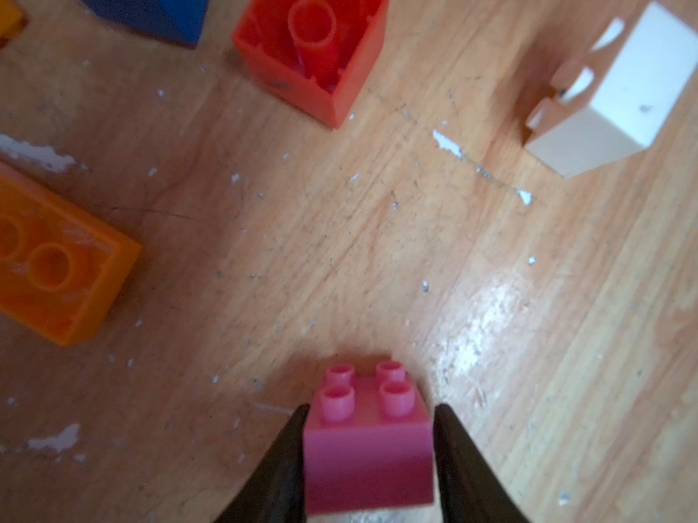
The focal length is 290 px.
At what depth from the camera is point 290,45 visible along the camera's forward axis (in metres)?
0.091

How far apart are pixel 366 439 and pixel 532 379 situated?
0.224 feet

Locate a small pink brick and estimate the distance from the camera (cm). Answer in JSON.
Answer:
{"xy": [367, 456], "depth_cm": 7.4}

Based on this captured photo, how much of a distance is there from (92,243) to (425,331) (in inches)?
4.25

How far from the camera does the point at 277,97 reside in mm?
103

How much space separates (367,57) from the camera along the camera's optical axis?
9.1 centimetres

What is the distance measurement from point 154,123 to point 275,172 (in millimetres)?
43

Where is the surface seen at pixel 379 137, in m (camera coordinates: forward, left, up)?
(0.102, -0.011, 0.041)

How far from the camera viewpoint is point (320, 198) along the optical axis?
10.3cm

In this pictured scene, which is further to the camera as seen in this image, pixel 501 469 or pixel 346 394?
pixel 501 469

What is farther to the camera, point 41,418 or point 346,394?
point 41,418

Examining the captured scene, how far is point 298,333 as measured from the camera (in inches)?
4.09

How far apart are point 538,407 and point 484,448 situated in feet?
0.079

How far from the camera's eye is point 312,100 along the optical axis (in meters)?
0.091

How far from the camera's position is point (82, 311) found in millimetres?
91

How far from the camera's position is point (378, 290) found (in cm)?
10.3

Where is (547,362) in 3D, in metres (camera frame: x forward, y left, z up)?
(0.102, -0.073, -0.034)
